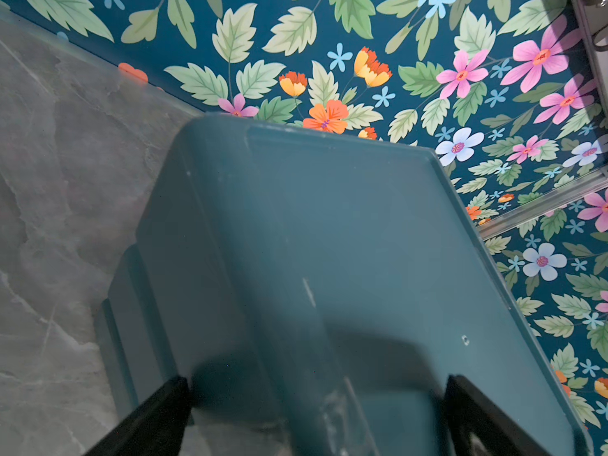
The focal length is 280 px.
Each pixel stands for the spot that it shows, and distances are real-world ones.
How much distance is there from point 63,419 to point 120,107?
285 millimetres

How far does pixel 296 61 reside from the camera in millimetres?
373

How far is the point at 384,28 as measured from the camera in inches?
13.61

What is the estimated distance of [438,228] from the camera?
15.5 cm

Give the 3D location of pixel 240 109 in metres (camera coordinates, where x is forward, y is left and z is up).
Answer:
(0.423, 0.094, 0.165)

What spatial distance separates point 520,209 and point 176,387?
0.880m

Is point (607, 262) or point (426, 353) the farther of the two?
point (607, 262)

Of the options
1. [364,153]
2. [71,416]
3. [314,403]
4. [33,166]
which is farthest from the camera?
[33,166]

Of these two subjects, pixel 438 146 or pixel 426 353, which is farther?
pixel 438 146

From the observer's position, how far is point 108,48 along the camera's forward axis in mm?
346

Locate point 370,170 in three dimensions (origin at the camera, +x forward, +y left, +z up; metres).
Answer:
(0.134, -0.033, 0.026)

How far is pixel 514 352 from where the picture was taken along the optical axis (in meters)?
0.148

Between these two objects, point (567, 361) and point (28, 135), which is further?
point (567, 361)

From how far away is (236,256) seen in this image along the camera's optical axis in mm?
73

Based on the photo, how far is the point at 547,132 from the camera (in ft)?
1.634

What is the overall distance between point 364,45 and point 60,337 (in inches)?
16.64

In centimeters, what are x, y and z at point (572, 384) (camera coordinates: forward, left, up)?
(56.4, -60.4, -32.8)

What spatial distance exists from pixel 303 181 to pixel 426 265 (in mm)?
74

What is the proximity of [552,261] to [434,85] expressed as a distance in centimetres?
55.5

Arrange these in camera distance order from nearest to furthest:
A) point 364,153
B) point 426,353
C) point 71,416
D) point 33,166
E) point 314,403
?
1. point 314,403
2. point 426,353
3. point 364,153
4. point 71,416
5. point 33,166

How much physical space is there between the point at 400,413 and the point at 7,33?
44.2 cm

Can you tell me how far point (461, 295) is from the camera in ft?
0.450

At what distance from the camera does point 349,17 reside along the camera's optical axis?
33.4 centimetres
